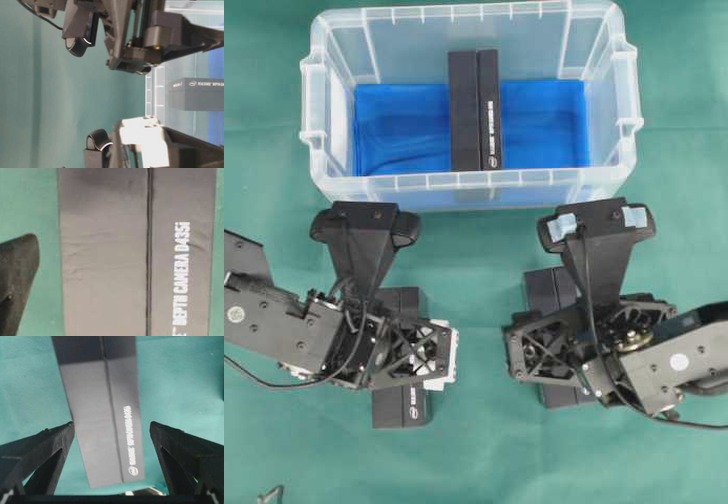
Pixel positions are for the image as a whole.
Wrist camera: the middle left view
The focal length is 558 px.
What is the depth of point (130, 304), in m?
0.190
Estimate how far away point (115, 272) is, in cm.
18.7
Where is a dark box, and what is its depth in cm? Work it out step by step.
Position in the image: (137, 224)
Opposite edges: (59, 219), (214, 219)
Span in the image = 214 - 59 = 155 px
True span ~ 5.0 cm
Depth = focal length * true span / span in the image = 558 * 5.0 / 155 = 18.0 cm
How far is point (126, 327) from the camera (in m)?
0.193
